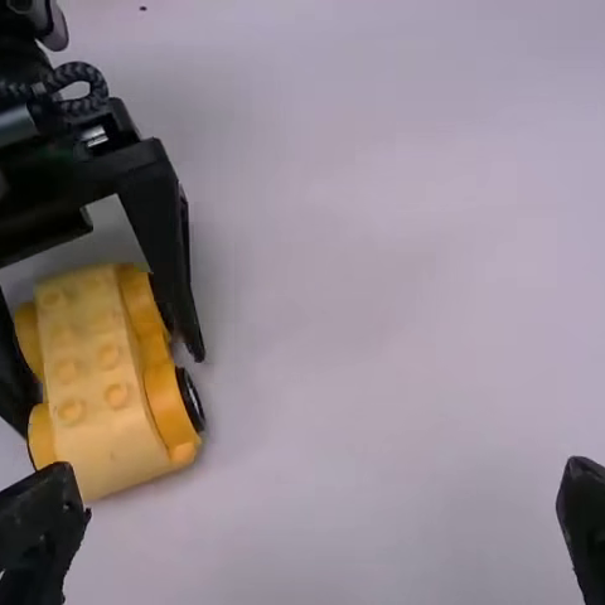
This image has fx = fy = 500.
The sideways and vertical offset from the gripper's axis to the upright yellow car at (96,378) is 7.9 cm to the left and 2.6 cm down.
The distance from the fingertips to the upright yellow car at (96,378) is 11.3 cm.
